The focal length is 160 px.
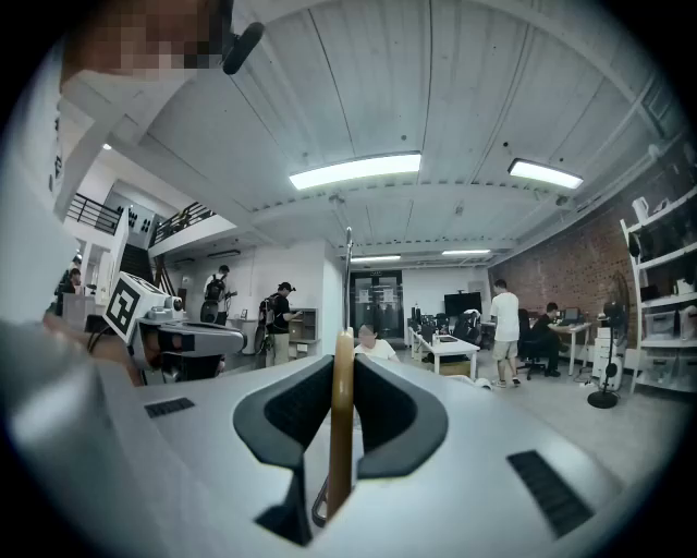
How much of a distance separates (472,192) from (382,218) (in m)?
1.407

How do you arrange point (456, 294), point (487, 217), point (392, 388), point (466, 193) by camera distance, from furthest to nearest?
point (456, 294) → point (487, 217) → point (466, 193) → point (392, 388)

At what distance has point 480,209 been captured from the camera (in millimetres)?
2153

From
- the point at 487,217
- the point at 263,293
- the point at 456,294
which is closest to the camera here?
the point at 487,217

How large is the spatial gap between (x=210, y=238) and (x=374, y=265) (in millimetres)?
3950

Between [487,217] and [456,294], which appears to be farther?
[456,294]

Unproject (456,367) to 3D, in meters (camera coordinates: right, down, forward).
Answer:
(1.294, 1.158, 1.630)

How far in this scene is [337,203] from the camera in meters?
1.653

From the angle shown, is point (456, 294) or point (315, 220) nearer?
point (315, 220)

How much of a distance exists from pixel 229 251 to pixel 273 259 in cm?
97.3

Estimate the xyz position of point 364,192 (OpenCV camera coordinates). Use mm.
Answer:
(162, -1023, 1921)

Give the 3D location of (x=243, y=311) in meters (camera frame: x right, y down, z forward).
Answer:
(-2.378, 0.828, 3.155)

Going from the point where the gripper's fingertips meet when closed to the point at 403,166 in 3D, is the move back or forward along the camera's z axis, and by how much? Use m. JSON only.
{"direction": "forward", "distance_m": 1.028}

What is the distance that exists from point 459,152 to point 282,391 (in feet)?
6.792

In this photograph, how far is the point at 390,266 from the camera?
4.591m

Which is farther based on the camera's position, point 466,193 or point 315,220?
point 315,220

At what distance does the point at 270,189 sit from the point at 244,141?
0.739 meters

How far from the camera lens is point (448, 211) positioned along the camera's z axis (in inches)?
91.50

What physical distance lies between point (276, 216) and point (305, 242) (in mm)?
1161

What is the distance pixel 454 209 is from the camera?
2.250 meters

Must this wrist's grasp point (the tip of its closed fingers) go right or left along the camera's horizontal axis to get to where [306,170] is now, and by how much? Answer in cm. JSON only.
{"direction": "left", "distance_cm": 36.3}

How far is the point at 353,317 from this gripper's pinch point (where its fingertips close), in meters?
4.775

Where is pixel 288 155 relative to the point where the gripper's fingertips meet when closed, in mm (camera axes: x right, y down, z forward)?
(-626, -1234, 1249)

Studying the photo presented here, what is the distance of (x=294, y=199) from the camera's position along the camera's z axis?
209.1cm

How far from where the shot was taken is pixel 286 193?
1937mm

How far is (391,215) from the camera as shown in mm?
2534

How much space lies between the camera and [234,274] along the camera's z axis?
3370 mm
